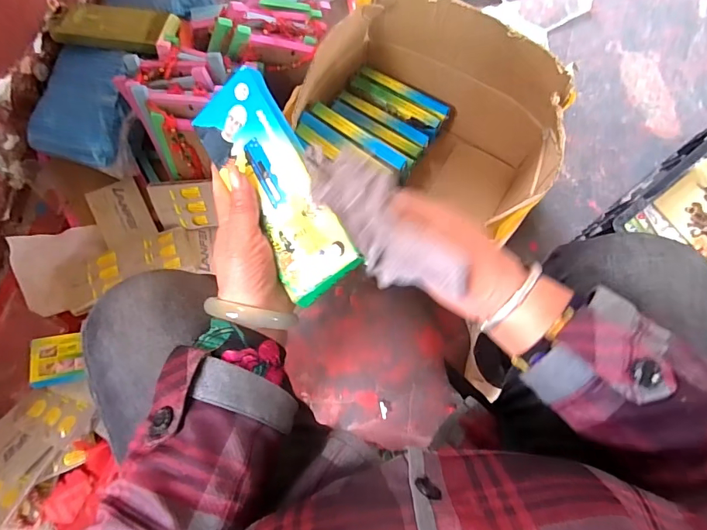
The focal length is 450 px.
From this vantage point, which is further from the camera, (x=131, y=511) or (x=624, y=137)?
(x=624, y=137)

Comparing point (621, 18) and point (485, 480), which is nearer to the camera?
point (485, 480)

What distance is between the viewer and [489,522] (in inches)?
9.38

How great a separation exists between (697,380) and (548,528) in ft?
0.493

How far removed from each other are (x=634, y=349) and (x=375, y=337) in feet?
1.796

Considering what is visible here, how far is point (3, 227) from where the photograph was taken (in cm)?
83.0

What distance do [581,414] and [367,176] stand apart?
0.219 meters

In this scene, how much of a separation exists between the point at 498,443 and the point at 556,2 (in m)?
0.961

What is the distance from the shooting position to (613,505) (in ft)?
0.767

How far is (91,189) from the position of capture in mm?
826

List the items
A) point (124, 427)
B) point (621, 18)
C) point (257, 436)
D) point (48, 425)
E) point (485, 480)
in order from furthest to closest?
point (621, 18)
point (48, 425)
point (124, 427)
point (257, 436)
point (485, 480)

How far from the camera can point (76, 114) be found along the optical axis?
29.73 inches

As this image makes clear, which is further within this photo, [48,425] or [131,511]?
[48,425]

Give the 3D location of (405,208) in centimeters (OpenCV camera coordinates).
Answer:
(3.5, -3.8, 30.0)

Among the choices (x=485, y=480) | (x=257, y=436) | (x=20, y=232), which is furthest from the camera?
(x=20, y=232)

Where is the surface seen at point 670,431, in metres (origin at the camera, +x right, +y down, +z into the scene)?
(0.199, 0.105, 0.282)

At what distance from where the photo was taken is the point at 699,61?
3.114 ft

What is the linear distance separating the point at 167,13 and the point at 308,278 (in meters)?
0.697

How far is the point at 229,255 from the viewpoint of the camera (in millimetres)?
340

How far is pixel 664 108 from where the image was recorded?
918 mm

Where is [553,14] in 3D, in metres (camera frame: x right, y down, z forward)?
(0.427, -0.537, 0.959)

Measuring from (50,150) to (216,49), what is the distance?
0.361 m

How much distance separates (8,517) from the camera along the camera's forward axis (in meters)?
0.719
